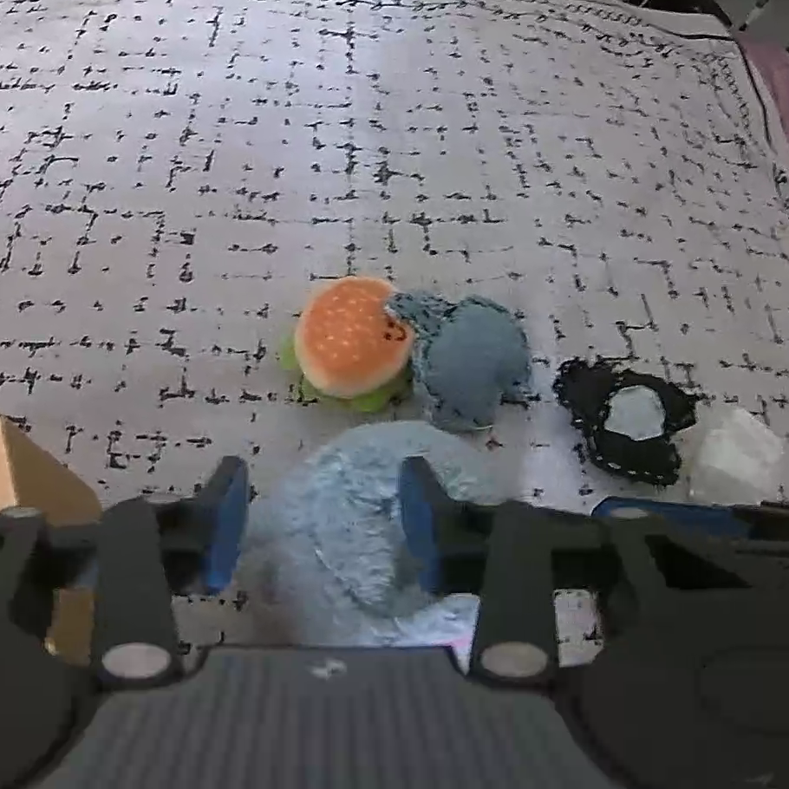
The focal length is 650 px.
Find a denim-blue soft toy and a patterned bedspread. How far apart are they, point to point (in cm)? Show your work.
Denim-blue soft toy: at (468, 360), depth ~ 26.4 cm
Patterned bedspread: at (290, 130), depth ~ 38.6 cm
Difference across the image ~ 15.5 cm
Depth difference = 38.6 - 26.4 = 12.2 cm
Straight-line distance = sqrt(difference across the image**2 + depth difference**2) = sqrt(15.5**2 + 12.2**2) = 19.7 cm
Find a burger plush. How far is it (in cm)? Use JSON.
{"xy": [347, 342], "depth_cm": 26.1}
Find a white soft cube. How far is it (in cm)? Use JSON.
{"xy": [737, 455], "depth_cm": 23.8}
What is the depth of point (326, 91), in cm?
41.3
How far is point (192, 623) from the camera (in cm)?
22.1
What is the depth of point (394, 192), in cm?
35.8
